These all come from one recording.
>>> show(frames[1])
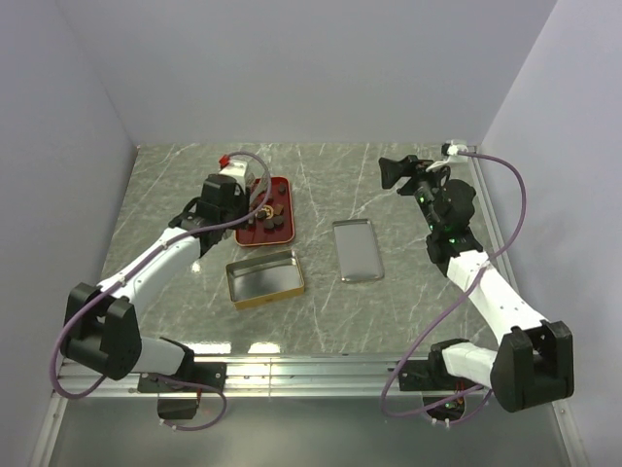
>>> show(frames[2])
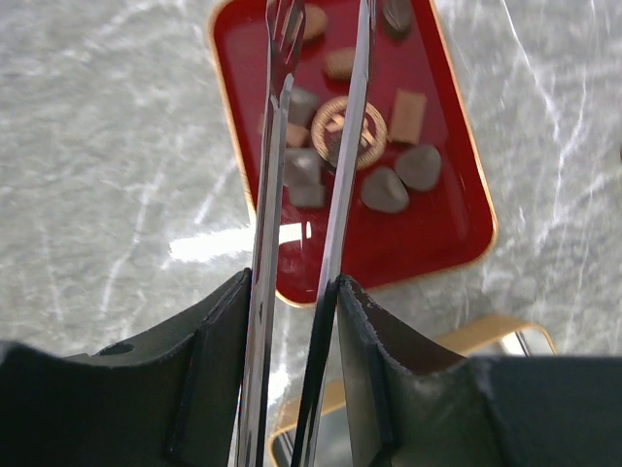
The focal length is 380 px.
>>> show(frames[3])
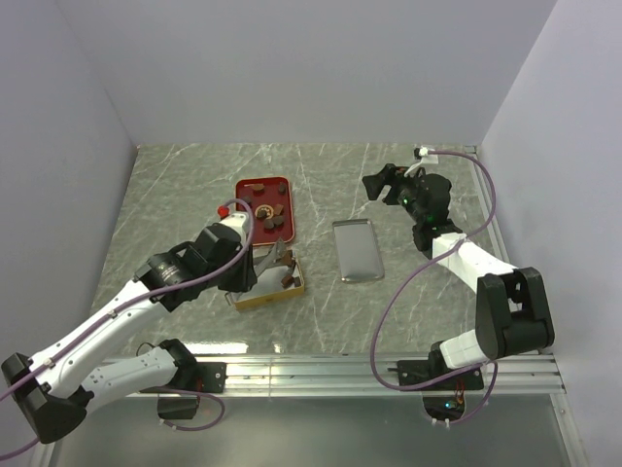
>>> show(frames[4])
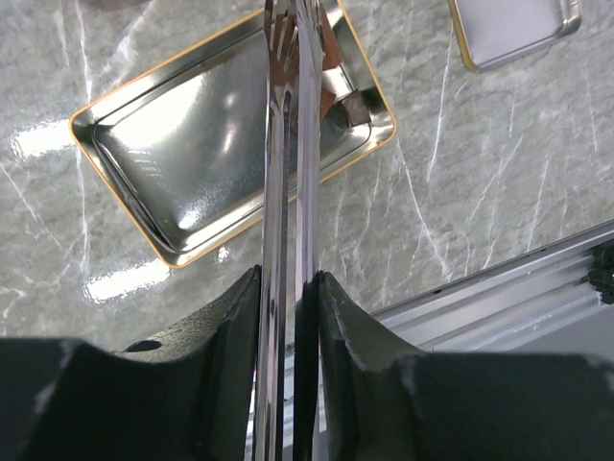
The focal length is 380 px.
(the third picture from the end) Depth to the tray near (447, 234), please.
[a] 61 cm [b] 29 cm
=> [b] 29 cm
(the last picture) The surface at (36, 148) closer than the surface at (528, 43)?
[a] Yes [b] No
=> [a] Yes
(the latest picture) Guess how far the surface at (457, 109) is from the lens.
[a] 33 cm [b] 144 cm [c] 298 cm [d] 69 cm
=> [a] 33 cm
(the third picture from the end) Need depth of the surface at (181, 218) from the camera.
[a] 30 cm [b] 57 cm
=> [a] 30 cm
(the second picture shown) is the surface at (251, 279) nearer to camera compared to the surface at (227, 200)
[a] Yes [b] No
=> [a] Yes
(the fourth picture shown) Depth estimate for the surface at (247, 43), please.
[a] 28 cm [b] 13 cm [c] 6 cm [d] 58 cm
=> [a] 28 cm
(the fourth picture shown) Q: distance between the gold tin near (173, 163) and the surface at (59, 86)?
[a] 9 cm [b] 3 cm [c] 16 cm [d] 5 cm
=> [a] 9 cm
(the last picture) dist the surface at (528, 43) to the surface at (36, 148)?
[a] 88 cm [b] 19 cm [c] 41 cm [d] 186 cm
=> [c] 41 cm
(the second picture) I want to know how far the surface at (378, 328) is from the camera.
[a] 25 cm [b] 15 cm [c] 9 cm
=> [c] 9 cm
